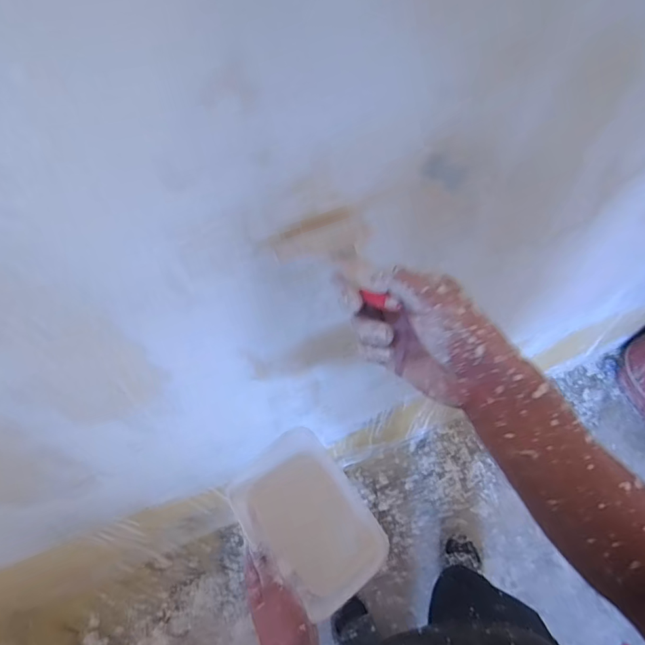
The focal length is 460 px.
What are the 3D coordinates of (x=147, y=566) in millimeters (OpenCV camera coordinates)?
(-483, 675, 1280)

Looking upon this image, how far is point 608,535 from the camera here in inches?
13.04

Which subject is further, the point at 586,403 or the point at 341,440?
the point at 586,403

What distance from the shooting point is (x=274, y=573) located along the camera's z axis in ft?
1.497

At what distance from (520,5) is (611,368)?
1.195 m

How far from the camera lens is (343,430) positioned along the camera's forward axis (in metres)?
1.136

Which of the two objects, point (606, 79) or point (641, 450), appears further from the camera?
point (641, 450)

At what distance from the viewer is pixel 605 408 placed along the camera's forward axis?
1498mm

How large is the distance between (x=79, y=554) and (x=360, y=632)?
2.508ft

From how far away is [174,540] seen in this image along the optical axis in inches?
51.31

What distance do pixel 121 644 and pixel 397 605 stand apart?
0.731 metres

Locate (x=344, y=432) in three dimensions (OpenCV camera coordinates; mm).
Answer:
(54, 274, 1146)

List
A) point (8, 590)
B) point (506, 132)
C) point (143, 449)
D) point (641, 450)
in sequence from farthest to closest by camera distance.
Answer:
point (506, 132) > point (641, 450) > point (8, 590) > point (143, 449)

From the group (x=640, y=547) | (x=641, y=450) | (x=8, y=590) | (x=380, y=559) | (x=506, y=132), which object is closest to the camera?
(x=640, y=547)

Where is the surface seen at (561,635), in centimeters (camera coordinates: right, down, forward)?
(61.4, 80.4, 119.0)

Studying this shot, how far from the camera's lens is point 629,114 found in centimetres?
117.8

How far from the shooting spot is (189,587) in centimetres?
126.0

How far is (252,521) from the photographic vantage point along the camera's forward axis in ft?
1.715

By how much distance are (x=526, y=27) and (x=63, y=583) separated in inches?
79.85

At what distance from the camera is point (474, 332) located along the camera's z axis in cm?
29.0

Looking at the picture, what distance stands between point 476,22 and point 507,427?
1.742 m

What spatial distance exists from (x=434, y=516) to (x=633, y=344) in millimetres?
842

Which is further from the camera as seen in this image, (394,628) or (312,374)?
(394,628)
